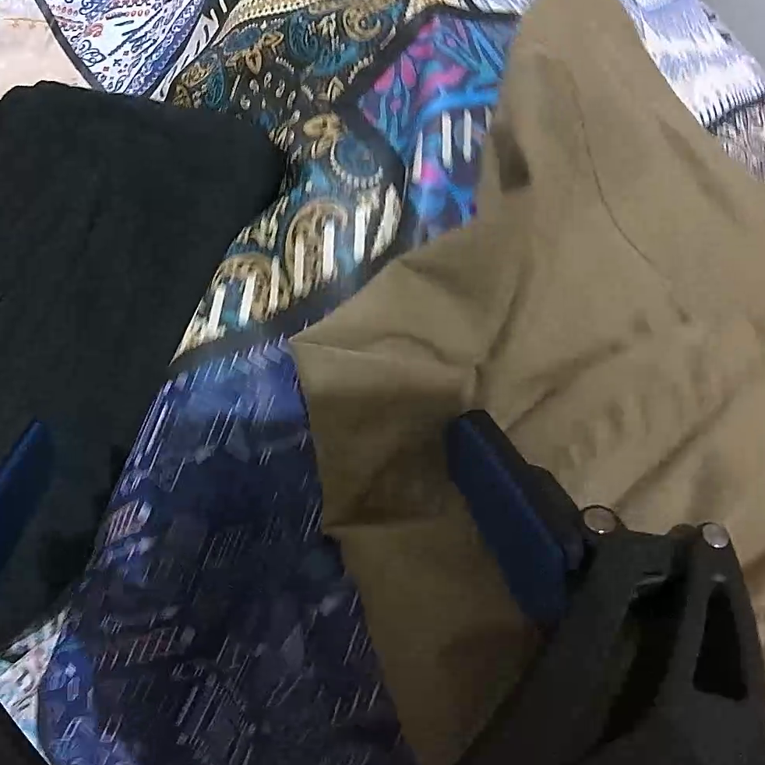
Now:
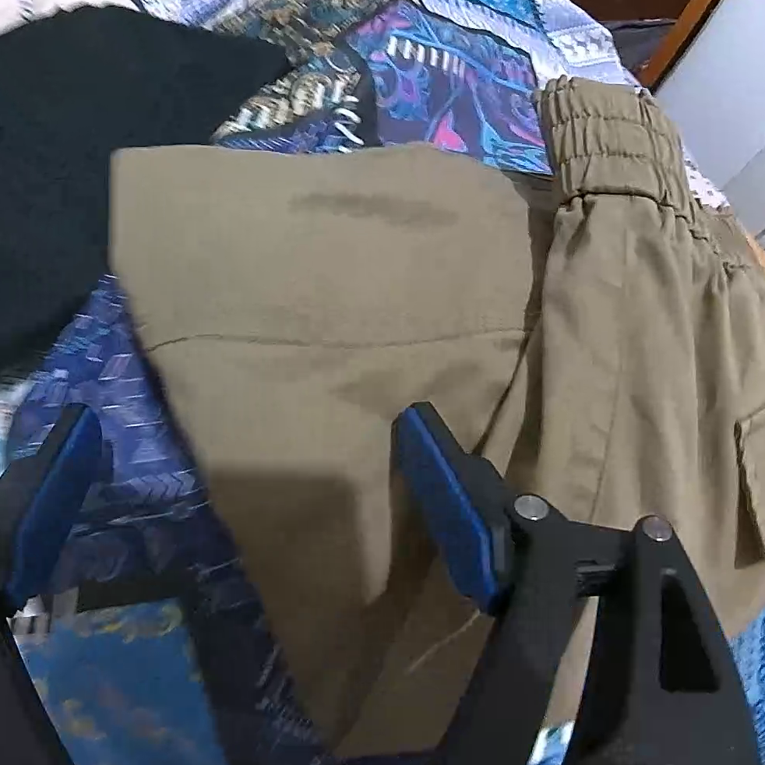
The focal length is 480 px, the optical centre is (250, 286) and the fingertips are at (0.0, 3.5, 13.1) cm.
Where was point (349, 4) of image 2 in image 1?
[349, 30]
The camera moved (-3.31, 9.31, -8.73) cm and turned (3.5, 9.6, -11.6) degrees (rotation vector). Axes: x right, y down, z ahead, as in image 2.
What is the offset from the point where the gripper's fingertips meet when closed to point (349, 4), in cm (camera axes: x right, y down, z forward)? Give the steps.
In image 1: (349, 30)
Lens distortion: too large to triangulate
Depth ≈ 24.7 cm
Right of the camera ≈ 5.9 cm
Down from the camera ≈ -16.9 cm
From the fingertips = (right, down, depth) − fingertips = (5.9, -16.9, 24.7) − (0.0, 3.5, 13.1) = (5.9, -20.4, 11.6) cm
Between the fingers? no
